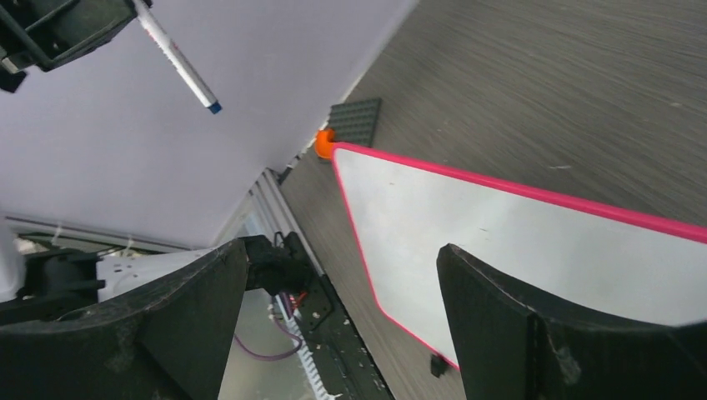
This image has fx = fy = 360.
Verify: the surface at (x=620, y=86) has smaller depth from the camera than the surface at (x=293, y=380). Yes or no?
Yes

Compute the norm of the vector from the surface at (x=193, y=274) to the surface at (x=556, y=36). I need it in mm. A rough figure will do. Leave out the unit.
563

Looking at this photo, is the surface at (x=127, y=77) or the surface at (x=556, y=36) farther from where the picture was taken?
surface at (x=127, y=77)

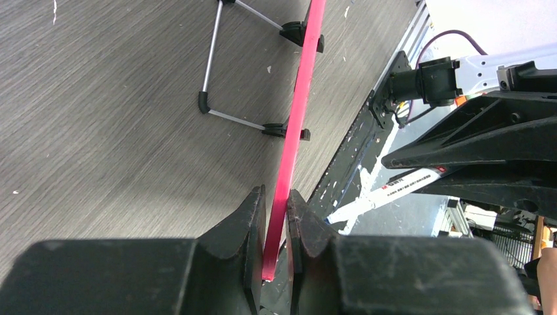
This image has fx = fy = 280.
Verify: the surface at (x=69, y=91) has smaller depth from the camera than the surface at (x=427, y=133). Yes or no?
No

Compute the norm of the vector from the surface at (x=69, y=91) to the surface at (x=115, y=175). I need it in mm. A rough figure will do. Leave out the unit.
85

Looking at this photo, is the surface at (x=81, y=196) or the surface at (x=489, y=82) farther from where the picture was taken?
surface at (x=489, y=82)

